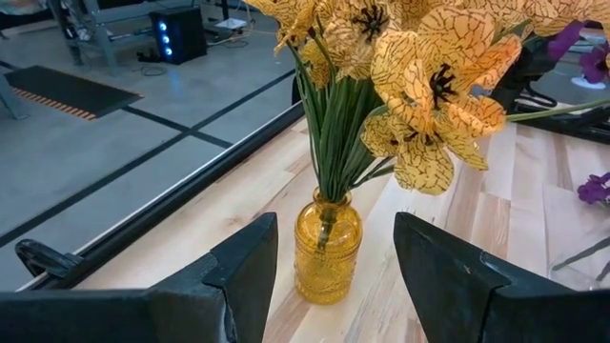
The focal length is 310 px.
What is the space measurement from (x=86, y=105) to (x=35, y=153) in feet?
2.383

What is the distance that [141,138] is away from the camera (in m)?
2.208

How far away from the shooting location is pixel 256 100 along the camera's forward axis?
274.9cm

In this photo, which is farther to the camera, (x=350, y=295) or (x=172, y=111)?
(x=172, y=111)

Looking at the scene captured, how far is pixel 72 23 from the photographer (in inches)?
127.21

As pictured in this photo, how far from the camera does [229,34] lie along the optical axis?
3927 mm

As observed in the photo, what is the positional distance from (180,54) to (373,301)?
11.943ft

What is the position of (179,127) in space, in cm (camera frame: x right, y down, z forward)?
(-97.8, -36.0, 234.5)

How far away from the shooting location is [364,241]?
38.8cm

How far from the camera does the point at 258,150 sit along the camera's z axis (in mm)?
545

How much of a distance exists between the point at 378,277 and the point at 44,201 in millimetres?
2028

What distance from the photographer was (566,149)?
584 mm

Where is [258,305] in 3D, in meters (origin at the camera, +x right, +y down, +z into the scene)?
(-0.013, 0.034, 0.081)

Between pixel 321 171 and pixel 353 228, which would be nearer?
pixel 321 171

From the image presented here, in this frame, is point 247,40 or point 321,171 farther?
point 247,40

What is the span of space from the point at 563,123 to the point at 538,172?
19.4 centimetres

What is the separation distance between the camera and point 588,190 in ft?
1.505

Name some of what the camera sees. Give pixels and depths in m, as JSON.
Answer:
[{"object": "yellow vase", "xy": [326, 250], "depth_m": 0.268}]
